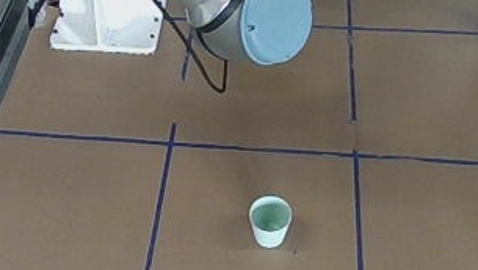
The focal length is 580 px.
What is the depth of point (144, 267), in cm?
108.8
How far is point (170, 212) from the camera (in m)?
1.157
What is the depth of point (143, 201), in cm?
116.8
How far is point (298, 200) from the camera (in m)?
1.175
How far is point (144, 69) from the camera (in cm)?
137.9
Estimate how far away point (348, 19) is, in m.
1.492
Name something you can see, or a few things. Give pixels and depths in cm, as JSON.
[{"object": "green plastic cup", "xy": [270, 215], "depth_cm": 111.8}]
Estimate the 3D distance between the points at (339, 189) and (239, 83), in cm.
35.7
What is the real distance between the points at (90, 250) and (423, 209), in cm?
66.2
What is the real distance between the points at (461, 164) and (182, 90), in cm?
64.0
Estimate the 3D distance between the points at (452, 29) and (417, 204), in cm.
54.7
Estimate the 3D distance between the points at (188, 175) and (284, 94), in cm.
30.6
